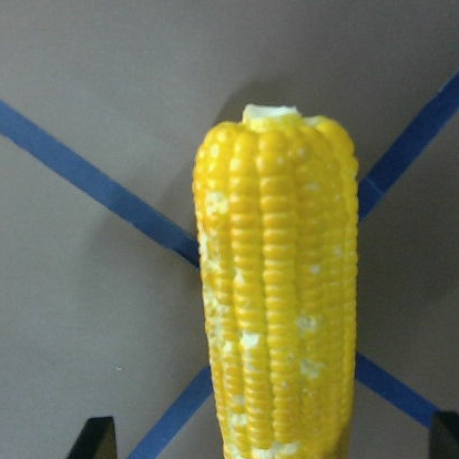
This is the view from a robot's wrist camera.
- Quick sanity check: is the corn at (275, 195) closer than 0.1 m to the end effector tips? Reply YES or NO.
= YES.
